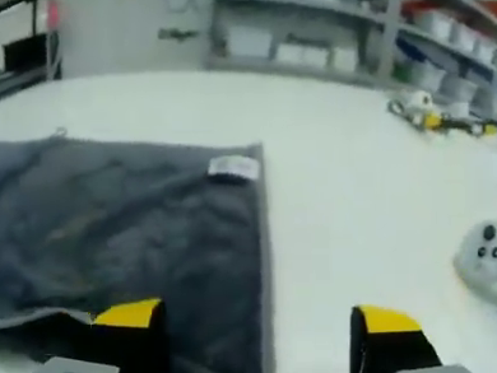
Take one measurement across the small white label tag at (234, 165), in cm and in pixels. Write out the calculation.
Actual size ≈ 5.3 cm
Edges: (210, 163), (259, 169)
Size in pixels = √((259 − 210)² + (169 − 163)²) = 49 px
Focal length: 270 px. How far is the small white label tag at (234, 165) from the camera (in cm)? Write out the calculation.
Depth = focal length × actual size ÷ size in pixels = 270 × 5.3 ÷ 49 = 29.2 cm
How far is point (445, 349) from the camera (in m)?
0.118
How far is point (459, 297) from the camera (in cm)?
15.3
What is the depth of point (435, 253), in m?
0.197
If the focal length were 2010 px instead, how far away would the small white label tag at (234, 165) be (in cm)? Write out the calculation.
Depth = focal length × actual size ÷ size in pixels = 2010 × 5.3 ÷ 49 = 217.4 cm
